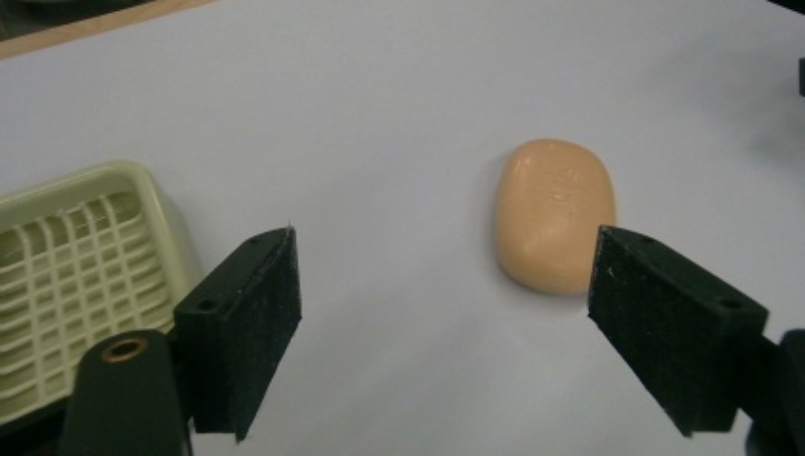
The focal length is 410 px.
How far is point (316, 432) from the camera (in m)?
0.15
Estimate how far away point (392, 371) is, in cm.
16.9
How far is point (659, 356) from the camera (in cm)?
7.7
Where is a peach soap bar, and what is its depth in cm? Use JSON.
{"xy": [555, 204], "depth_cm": 19.0}
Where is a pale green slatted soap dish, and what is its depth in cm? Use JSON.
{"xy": [99, 265], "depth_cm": 17.6}
